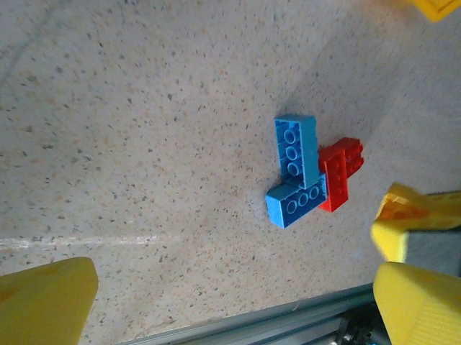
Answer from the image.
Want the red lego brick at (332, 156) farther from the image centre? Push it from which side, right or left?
left
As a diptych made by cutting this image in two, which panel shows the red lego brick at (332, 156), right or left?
right
